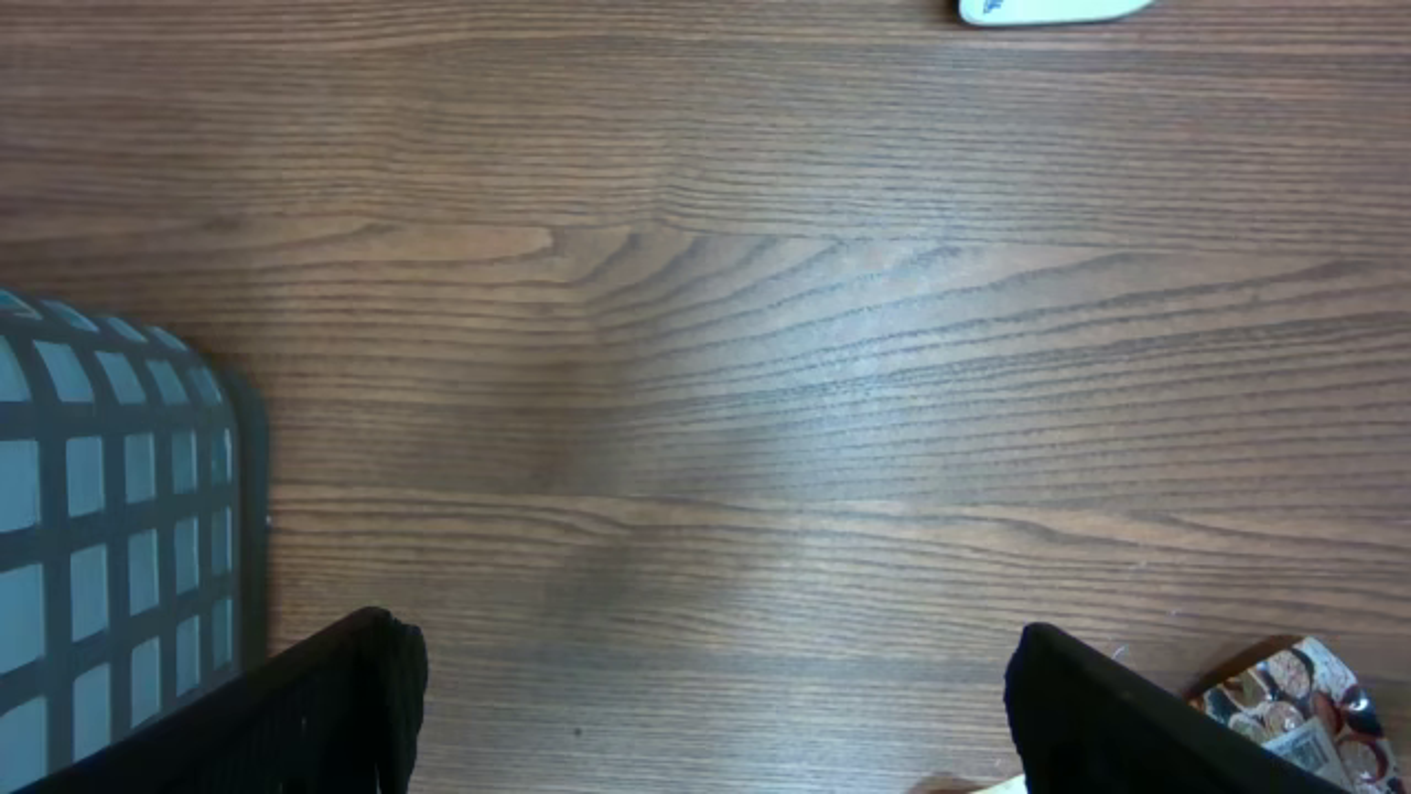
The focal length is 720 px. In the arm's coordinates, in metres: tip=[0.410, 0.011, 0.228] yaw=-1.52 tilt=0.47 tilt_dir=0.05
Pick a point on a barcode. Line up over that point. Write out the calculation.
Barcode: pixel (1306, 753)
Where the gripper would land: (703, 478)
Offset right in the picture ≈ 0.278 m
Offset up in the picture ≈ -0.122 m
Picture right, in the arm's axes = (cos(yaw), sin(yaw)) = (cos(-1.52), sin(-1.52)) = (0.051, -0.999)
Picture up, in the arm's axes = (-sin(yaw), cos(yaw)) = (0.999, 0.051)
Move = offset right · picture right + offset up · picture up = 0.278 · (0.051, -0.999) + (-0.122) · (0.999, 0.051) = (-0.108, -0.284) m
New position = tip + move = (0.410, 0.011) + (-0.108, -0.284) = (0.302, -0.273) m
Distance to move = √((-0.108)² + (-0.284)²) = 0.304 m
Lined up before the move (within 0.02 m)? 0.304 ≥ 0.02, so no
